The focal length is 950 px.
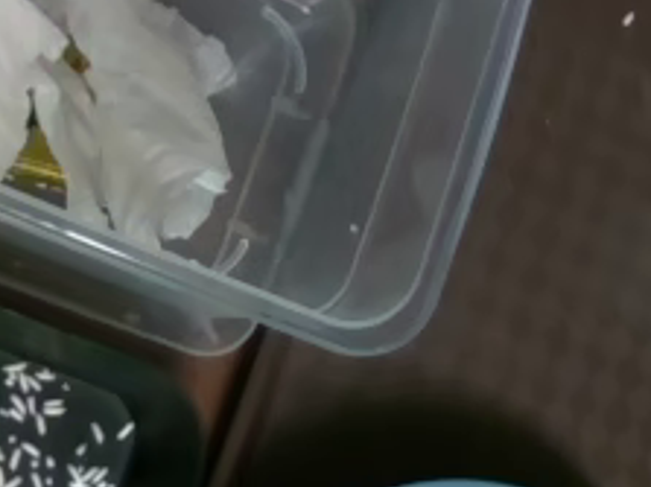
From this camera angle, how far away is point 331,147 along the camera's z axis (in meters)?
0.316

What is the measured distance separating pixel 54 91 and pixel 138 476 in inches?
4.98

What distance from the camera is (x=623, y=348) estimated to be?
38.1 cm

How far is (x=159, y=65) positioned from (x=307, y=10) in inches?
3.19

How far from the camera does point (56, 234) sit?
0.217 m

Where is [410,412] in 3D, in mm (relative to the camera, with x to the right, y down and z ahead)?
(28, 59, 337)

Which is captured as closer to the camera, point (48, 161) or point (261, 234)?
point (48, 161)

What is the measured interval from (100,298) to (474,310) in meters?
0.139

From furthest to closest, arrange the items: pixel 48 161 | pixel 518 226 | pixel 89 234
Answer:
pixel 518 226 > pixel 48 161 > pixel 89 234

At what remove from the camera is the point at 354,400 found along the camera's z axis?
327 millimetres

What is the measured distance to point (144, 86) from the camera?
0.262 metres

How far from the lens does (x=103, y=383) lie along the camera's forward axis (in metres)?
0.289

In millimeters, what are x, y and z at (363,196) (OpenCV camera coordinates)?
(10, -14, 284)

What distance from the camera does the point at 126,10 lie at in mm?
264

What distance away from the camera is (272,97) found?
12.62 inches

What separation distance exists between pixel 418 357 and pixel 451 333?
0.016 meters

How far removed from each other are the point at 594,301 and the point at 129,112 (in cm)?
20.4

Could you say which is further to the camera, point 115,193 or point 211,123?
point 211,123

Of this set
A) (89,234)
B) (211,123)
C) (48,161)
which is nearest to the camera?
(89,234)

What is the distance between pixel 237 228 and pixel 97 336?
0.057 meters

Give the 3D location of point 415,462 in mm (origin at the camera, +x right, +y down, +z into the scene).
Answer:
(30, 76, 335)

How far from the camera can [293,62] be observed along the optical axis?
1.068ft

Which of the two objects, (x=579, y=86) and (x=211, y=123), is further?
(x=579, y=86)
